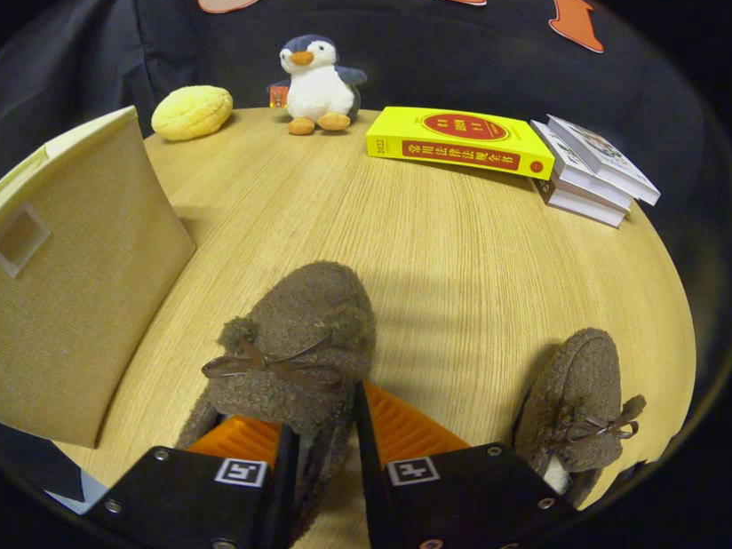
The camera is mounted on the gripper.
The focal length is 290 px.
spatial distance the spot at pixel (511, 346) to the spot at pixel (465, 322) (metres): 0.05
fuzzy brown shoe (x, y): (291, 355)
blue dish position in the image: can't see any blue dish
